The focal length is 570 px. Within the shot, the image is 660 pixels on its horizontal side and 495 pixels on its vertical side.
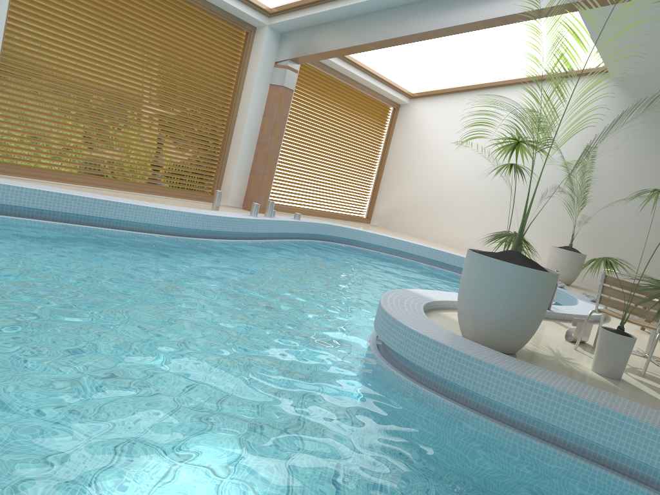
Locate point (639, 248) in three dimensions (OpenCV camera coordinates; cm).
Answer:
(597, 2, 1102)

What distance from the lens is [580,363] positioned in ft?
14.2

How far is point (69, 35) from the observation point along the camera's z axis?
729 centimetres

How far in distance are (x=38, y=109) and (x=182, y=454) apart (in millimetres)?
15863

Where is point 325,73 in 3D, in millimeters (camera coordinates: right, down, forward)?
(-99, -3553, 11650)

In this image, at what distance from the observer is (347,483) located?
231 centimetres

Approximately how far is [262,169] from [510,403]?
23.6 ft

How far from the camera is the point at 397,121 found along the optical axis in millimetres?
13974

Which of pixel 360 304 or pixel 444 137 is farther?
pixel 444 137

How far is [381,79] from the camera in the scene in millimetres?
12404

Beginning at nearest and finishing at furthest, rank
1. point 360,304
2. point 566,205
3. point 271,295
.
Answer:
point 271,295
point 360,304
point 566,205

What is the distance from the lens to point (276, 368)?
3.40 meters

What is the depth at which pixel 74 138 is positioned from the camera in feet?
25.4

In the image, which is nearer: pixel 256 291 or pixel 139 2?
pixel 256 291

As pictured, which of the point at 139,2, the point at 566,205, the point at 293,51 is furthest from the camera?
the point at 566,205

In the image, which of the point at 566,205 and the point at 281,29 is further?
the point at 566,205

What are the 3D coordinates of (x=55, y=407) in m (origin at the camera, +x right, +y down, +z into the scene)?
(-1.12, 0.65, 2.34)

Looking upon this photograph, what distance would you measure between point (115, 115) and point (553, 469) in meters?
7.31

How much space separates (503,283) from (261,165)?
6620mm

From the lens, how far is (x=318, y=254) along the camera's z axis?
337 inches

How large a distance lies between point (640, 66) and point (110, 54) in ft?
30.4

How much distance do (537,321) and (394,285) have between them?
11.7ft

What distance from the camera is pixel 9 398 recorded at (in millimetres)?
2316
